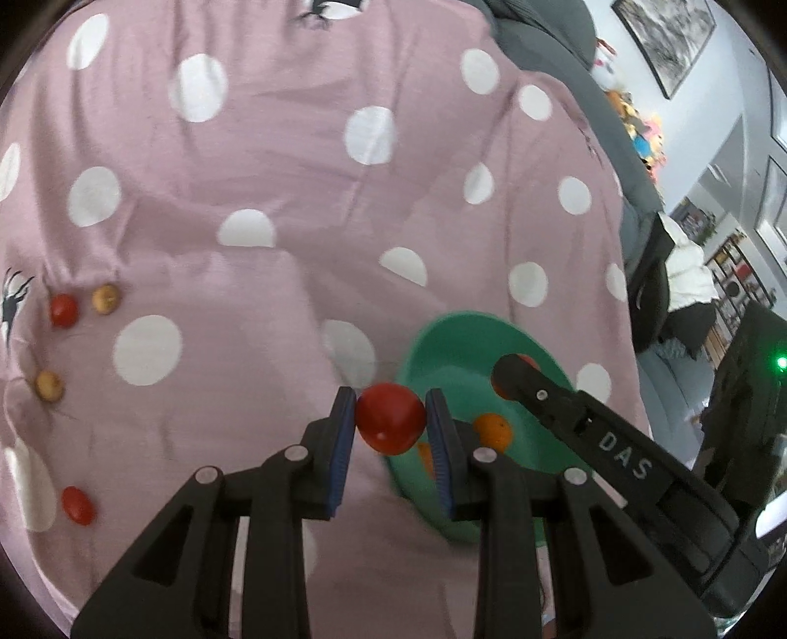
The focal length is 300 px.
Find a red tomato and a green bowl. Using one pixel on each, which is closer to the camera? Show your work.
Red tomato: at (390, 418), depth ≈ 10.7 cm
Green bowl: at (445, 334), depth ≈ 25.9 cm
Comparison: 10.7 < 25.9
Answer: red tomato
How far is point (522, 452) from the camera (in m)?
0.276
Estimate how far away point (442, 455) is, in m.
0.083
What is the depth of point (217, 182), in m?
0.257
